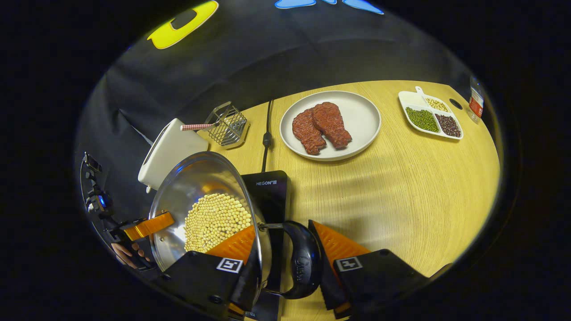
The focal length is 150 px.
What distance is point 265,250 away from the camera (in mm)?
88

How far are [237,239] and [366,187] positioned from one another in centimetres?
18.5

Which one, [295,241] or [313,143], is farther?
[313,143]

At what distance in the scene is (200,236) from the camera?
0.567ft

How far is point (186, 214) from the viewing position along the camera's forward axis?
208 millimetres

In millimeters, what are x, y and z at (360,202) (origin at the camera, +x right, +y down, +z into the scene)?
(106, 62, 179)

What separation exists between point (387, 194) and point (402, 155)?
82 mm

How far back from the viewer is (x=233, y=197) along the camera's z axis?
0.632ft

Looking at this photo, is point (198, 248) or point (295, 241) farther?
point (198, 248)

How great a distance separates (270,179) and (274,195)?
0.028 m

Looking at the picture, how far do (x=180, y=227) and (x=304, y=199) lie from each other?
24.5cm

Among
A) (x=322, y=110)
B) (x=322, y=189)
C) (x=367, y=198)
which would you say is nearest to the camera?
(x=367, y=198)

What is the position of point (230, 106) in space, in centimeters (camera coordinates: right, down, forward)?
(-14.7, -17.2, 32.5)

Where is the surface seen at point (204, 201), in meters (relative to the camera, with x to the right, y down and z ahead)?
(-0.143, 0.074, 0.208)

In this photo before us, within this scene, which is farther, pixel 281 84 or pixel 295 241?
pixel 281 84

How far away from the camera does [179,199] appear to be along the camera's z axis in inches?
8.13

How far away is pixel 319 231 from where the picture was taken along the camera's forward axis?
0.109 m

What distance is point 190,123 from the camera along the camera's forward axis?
0.479 meters

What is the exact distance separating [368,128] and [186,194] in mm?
368

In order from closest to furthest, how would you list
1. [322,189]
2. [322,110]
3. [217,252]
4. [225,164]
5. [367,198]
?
[217,252] → [225,164] → [367,198] → [322,189] → [322,110]

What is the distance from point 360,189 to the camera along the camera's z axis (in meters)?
0.189

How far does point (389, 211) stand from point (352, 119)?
20.8cm

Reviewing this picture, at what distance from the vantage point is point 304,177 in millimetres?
240
